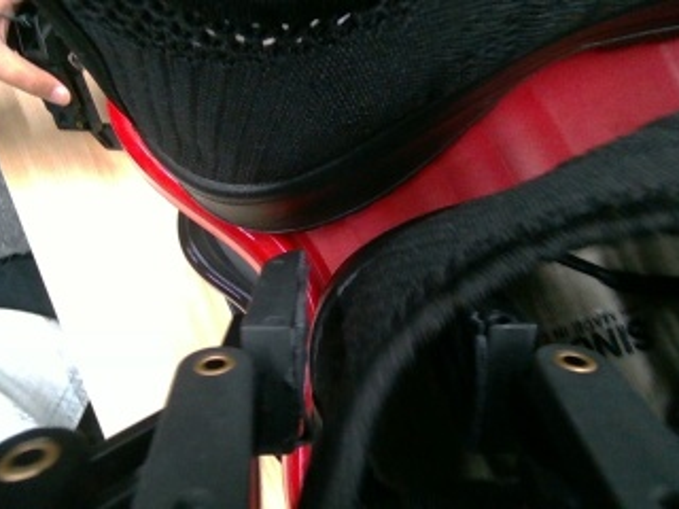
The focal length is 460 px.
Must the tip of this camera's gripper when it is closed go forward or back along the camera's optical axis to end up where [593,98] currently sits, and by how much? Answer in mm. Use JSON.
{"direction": "forward", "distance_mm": 31}

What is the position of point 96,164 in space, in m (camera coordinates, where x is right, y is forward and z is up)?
(-0.249, 0.465, 0.092)

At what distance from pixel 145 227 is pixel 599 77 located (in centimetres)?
42.4

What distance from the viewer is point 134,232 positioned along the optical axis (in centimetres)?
45.9

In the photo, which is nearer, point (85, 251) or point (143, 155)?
point (143, 155)

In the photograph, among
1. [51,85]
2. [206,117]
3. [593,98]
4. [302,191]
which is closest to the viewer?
[206,117]

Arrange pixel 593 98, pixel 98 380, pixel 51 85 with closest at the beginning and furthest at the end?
pixel 593 98, pixel 51 85, pixel 98 380

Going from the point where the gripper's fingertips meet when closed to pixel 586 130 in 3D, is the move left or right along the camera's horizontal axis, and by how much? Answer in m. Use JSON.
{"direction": "right", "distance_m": 0.070}

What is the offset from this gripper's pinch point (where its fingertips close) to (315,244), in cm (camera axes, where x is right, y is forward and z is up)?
(-1.5, 4.7, 1.0)

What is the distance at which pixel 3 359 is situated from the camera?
45.2 centimetres

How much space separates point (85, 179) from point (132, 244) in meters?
0.084

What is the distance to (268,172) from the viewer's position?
0.112 meters

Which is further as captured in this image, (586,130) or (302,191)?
(586,130)

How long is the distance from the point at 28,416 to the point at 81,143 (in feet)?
0.881

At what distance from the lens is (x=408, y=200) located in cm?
15.2

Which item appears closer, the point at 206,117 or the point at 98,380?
the point at 206,117

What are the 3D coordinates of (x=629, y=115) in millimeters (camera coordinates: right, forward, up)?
(89, 143, 43)

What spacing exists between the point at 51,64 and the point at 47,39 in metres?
0.018

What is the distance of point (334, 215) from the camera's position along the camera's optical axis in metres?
0.143

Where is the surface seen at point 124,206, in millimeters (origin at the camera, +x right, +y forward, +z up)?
(-219, 463, 48)

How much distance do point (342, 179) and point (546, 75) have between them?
3.02 inches

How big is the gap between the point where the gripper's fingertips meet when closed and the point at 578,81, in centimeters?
9.6

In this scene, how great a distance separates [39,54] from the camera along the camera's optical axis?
335mm

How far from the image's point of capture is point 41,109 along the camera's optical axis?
0.463 m

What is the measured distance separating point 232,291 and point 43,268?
0.214 metres

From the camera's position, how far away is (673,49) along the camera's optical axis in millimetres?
140

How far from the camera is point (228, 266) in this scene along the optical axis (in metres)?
0.367
